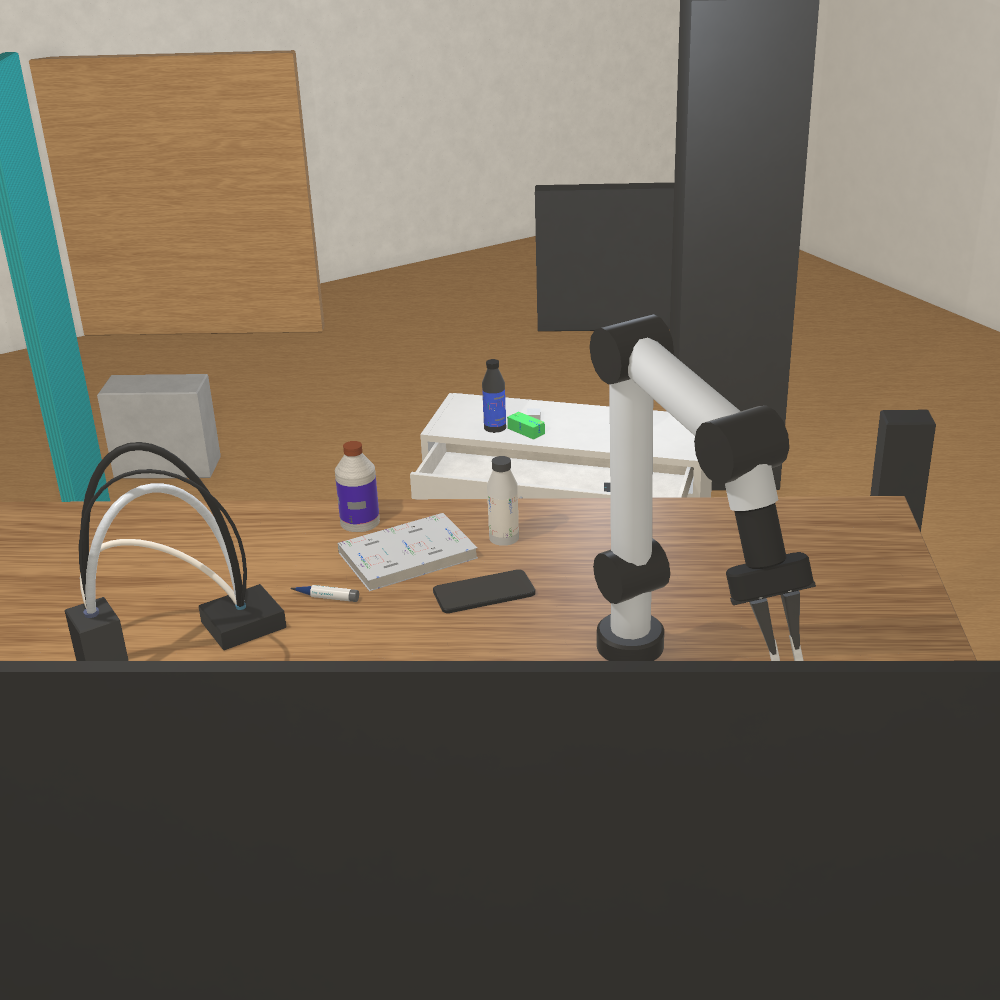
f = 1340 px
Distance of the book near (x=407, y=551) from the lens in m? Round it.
The depth is 2.1 meters.
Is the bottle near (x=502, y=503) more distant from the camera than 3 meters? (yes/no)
No
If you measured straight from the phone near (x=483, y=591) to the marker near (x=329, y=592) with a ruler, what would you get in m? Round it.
Close to 0.2 meters.
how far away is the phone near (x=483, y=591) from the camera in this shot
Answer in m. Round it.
I'd say 2.0 meters.
